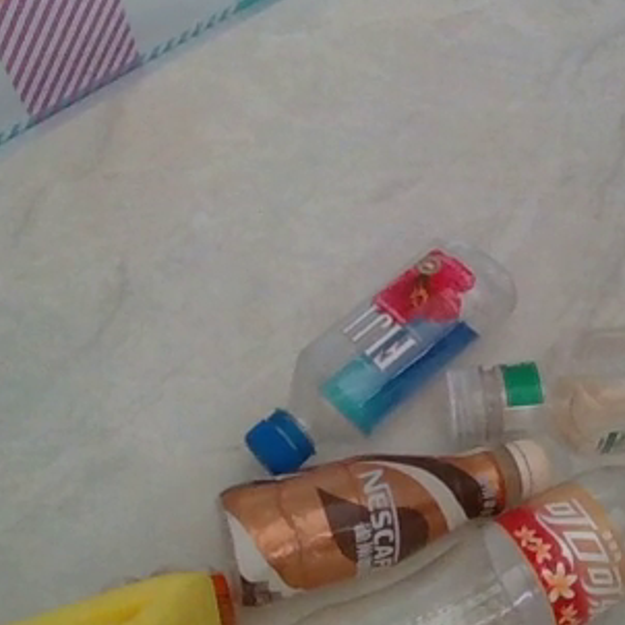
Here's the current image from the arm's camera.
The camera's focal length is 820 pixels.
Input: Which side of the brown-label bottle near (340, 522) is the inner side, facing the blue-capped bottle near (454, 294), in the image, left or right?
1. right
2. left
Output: 1
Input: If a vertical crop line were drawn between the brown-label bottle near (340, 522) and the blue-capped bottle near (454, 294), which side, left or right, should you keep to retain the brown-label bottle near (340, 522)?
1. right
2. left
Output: 2
